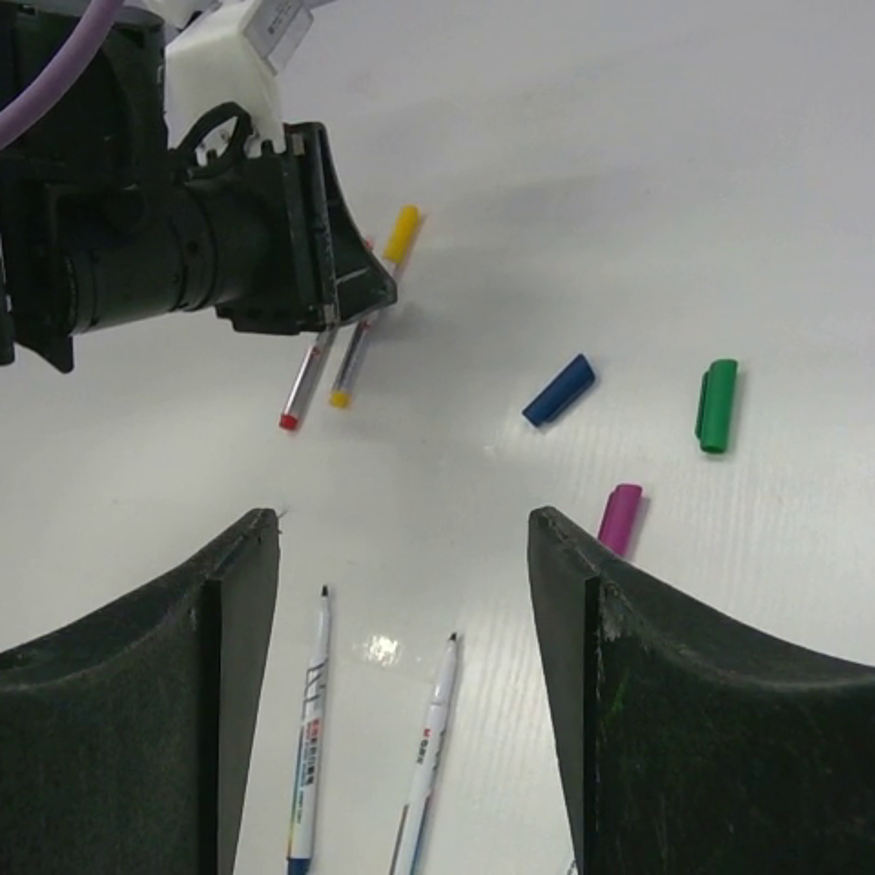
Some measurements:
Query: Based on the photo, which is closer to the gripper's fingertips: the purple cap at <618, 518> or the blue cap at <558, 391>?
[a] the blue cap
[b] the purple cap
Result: [b]
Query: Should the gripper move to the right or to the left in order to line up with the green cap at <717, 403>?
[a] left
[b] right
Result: [b]
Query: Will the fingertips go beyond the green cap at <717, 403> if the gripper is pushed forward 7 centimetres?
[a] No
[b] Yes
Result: [a]
